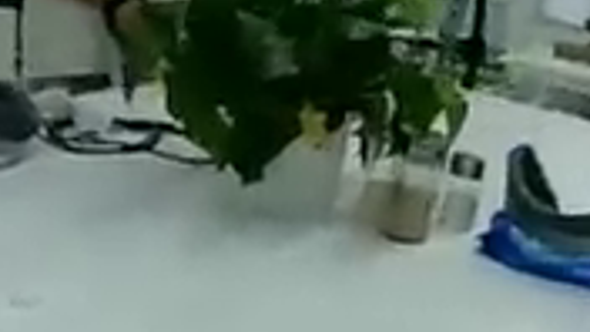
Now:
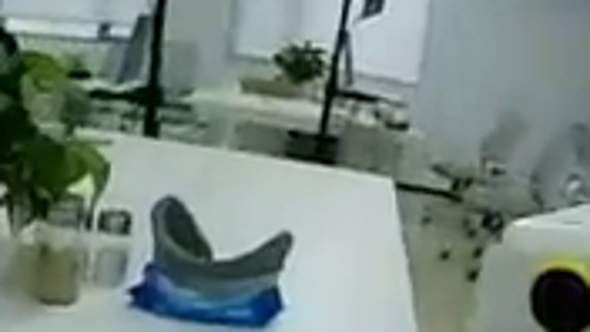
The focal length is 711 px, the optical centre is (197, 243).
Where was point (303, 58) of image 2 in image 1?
out of view
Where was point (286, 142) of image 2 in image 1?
out of view
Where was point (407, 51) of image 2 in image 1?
out of view
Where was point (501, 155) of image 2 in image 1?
out of view
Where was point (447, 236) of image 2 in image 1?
out of view
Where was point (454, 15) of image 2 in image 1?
out of view
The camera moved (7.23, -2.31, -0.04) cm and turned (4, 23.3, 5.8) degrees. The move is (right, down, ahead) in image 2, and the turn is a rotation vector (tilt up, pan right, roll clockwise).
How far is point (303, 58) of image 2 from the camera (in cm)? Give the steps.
Match in image 1: out of view, so can't triangulate
Depth ~ 439.2 cm
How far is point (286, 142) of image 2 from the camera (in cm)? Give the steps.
Match in image 1: out of view, so can't triangulate
Depth ~ 387.9 cm
